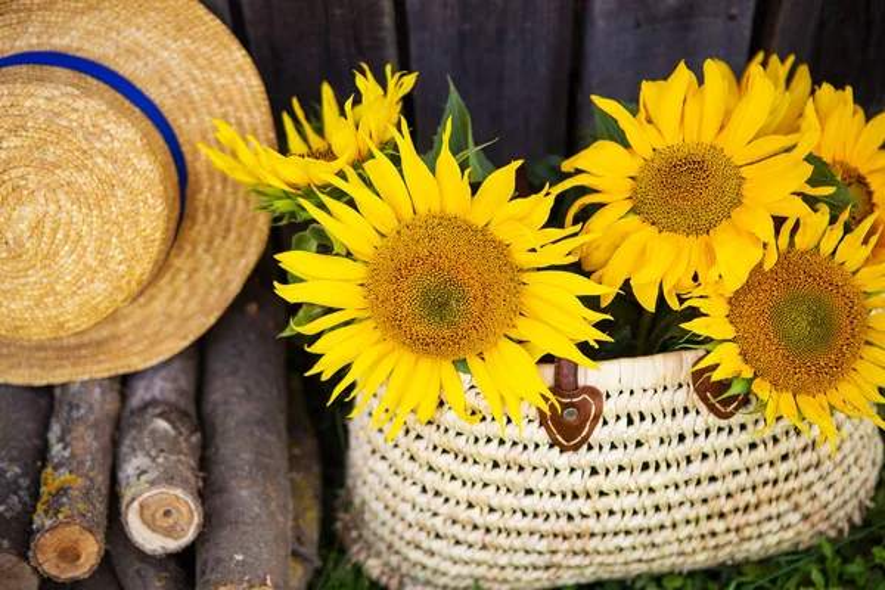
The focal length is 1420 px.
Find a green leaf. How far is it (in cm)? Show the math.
Location: (460, 139)
Endpoints: (449, 78), (474, 182)
Apparent span = sqrt((474 - 449)^2 + (182 - 78)^2) = 107 px
Actual span ≈ 8.1 cm
Distance from the camera = focal length * actual span / apparent span = 1420 * 8.1 / 107 = 107.5 cm
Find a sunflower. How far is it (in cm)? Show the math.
Location: (441, 288)
Endpoints: (279, 255), (606, 338)
Apparent span = sqrt((606 - 279)^2 + (338 - 255)^2) = 337 px
Actual span ≈ 23.7 cm
Distance from the camera = focal length * actual span / apparent span = 1420 * 23.7 / 337 = 99.9 cm
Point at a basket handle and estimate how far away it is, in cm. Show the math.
Location: (571, 409)
Endpoints: (570, 360), (573, 450)
Apparent span = sqrt((573 - 570)^2 + (450 - 360)^2) = 90 px
Actual span ≈ 6.6 cm
Distance from the camera = focal length * actual span / apparent span = 1420 * 6.6 / 90 = 104.1 cm
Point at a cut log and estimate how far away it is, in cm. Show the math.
Location: (161, 456)
Endpoints: (157, 553), (167, 360)
Apparent span = sqrt((167 - 157)^2 + (553 - 360)^2) = 193 px
Actual span ≈ 15.6 cm
Distance from the camera = focal length * actual span / apparent span = 1420 * 15.6 / 193 = 114.8 cm
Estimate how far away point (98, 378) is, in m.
1.215
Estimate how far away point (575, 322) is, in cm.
99.7
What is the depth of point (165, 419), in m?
1.181
